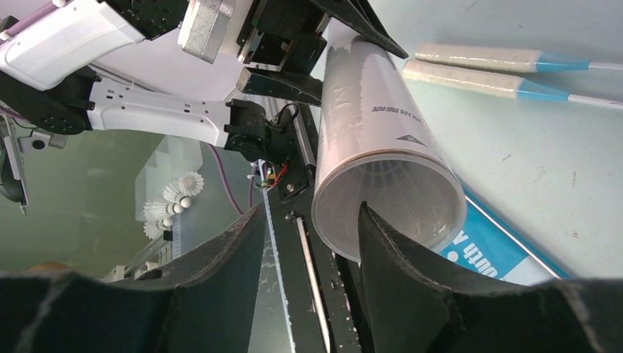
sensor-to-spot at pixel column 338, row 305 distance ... 0.464 m.
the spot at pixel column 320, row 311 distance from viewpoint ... 0.480 m.
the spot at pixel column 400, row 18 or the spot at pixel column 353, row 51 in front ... The spot at pixel column 353, row 51.
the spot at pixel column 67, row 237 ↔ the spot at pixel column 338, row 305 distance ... 1.984 m.
